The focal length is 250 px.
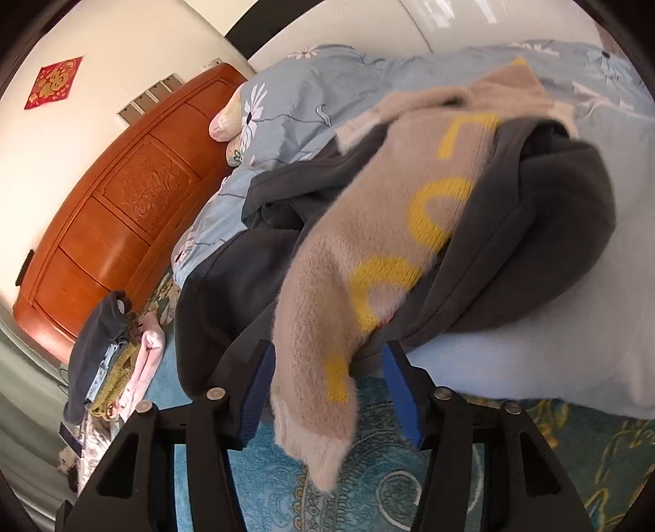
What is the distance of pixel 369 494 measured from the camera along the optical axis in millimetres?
140

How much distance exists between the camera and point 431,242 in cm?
13.6

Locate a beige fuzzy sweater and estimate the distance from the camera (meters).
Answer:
(392, 245), 0.148 meters

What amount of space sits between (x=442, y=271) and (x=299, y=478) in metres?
0.213

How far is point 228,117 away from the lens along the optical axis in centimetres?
82.1

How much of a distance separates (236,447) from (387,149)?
226 millimetres

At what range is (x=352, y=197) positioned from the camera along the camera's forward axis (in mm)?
182

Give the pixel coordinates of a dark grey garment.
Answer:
(544, 245)

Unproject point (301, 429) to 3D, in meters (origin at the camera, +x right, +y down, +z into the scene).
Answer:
(-0.016, 0.096, 0.141)

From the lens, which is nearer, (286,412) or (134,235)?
(286,412)

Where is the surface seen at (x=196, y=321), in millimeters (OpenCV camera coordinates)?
(-134, 42, 232)

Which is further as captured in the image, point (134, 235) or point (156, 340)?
point (134, 235)

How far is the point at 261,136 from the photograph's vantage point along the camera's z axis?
62.8cm

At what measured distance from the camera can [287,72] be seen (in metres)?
0.582

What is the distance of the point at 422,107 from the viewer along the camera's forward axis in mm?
201

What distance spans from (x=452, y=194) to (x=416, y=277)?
5.7cm

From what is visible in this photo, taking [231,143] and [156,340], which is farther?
[231,143]

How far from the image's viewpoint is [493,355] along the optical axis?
10.8 centimetres

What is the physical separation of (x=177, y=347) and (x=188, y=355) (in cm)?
1.2
